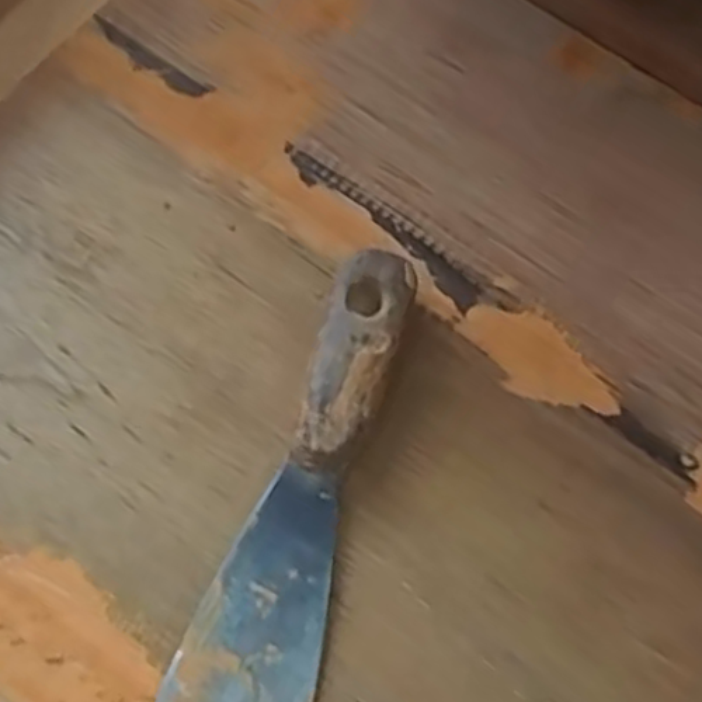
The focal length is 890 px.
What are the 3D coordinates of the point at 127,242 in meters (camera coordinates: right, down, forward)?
(-0.084, -0.041, 0.326)

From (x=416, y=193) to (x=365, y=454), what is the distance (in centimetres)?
10.4

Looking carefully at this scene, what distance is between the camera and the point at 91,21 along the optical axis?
0.354 meters

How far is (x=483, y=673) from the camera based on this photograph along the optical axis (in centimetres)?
29.0

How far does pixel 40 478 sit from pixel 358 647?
0.395 feet

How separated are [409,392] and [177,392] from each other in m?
0.081

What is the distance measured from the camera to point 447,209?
340mm

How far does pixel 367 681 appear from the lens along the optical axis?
0.287 metres

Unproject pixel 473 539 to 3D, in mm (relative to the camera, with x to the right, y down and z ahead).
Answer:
(40, 63, 303)

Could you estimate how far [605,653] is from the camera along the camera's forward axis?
0.959ft

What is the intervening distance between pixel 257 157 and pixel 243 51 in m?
0.050

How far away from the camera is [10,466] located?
0.987 ft

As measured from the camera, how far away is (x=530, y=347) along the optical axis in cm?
32.5

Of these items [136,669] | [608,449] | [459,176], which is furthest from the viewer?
[459,176]

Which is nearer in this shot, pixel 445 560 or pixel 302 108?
pixel 445 560

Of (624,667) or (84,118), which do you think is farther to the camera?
(84,118)

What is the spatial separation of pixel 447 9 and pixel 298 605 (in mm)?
253

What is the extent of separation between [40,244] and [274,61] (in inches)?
4.71

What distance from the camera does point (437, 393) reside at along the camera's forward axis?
317 millimetres

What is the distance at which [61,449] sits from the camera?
0.304m

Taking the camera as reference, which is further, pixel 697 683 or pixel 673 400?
pixel 673 400

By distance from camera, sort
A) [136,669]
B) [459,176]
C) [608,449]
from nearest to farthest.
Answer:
[136,669] < [608,449] < [459,176]

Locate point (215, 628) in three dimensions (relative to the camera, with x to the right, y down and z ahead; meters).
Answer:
(-0.043, 0.088, 0.285)
